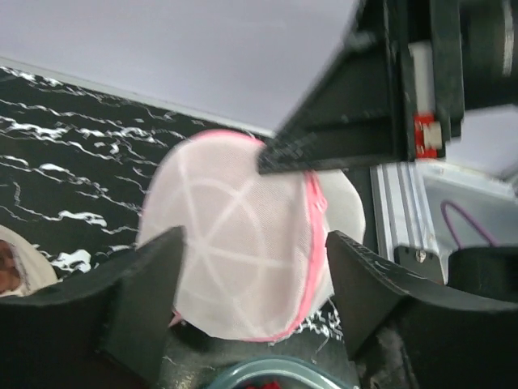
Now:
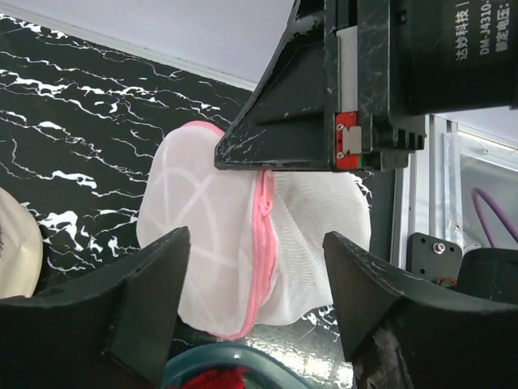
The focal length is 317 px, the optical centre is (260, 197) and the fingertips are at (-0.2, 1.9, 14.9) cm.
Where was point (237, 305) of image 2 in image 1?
[286, 303]
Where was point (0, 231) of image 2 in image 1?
[25, 272]
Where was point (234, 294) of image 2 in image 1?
[282, 293]
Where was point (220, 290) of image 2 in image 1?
[264, 293]
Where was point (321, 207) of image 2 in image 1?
[341, 212]
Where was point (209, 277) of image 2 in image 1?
[251, 282]
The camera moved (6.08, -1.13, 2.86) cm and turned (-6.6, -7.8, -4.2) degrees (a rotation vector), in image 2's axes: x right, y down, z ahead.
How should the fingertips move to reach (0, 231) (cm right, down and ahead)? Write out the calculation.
In image 1: (25, 272)
Lens distortion: small
Corrected for the turn = (25, 272) rotated by (6.6, 7.8, 4.2) degrees = (86, 216)
Shift in x = 86 - 0 = 86 px
Pixels from centre = 86 - 260 = -174 px
Depth = (focal length × move right - pixels from centre × move ahead) / shift = (317 × 6.08 - (-174) × 2.86) / 86 = (1927.36 - (-497.64)) / 86 = 2425 / 86 = 28.2 cm
Right of the camera ≈ -23.5 cm
Down from the camera ≈ 3.1 cm
From the fingertips = (right, down, depth) - fingertips = (-23.5, 3.1, 28.2) - (-0.2, 1.9, 14.9) = (-23.3, 1.2, 13.3) cm
Between the fingers? no
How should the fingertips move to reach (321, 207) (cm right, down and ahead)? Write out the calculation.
In image 1: (341, 212)
Lens distortion: small
Corrected for the turn = (341, 212) rotated by (6.6, 7.8, 4.2) degrees = (389, 183)
Shift in x = 389 - 321 = 68 px
Pixels from centre = 389 - 260 = 129 px
Depth = (focal length × move right - pixels from centre × move ahead) / shift = (317 × 6.08 - 129 × 2.86) / 68 = (1927.36 - 368.94) / 68 = 1558.42 / 68 = 22.9 cm
Right of the camera = (x - centre x) × depth / focal length = (321 - 260) × 22.9 / 317 = 4.4 cm
Down from the camera = (y - centre y) × depth / focal length = (207 - 197) × 22.9 / 317 = 0.7 cm
From the fingertips = (right, down, depth) - fingertips = (4.4, 0.7, 22.9) - (-0.2, 1.9, 14.9) = (4.6, -1.2, 8.0) cm
Between the fingers? no
